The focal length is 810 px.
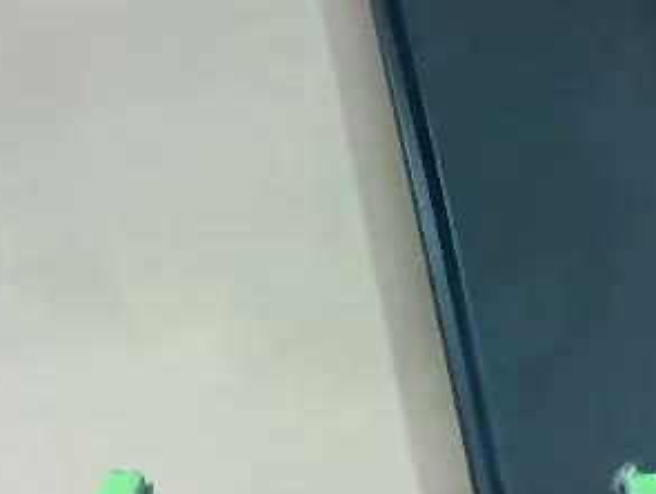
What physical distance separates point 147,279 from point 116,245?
0.046 ft

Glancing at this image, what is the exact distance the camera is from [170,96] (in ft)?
0.82

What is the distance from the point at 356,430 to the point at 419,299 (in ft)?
0.15

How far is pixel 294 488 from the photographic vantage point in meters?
0.23

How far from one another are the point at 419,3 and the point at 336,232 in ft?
0.29

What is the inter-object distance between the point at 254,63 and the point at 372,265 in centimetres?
7.6

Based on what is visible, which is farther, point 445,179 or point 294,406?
point 445,179

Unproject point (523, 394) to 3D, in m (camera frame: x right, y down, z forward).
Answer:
(0.063, 0.048, 0.252)

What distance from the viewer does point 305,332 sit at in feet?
0.80

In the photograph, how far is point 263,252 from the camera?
0.805ft

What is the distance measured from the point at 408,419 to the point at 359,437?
1.7 cm

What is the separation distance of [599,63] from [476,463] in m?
0.15

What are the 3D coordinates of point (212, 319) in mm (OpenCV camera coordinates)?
(-35, 22, 238)

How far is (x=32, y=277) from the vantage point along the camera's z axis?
230 millimetres

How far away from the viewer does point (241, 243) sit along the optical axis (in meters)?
0.24

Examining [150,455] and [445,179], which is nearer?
[150,455]

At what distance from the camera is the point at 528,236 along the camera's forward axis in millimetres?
263

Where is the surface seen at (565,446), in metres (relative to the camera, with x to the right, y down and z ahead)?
(0.078, 0.066, 0.251)

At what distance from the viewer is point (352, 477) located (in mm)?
237

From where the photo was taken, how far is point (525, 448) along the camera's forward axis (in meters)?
0.25
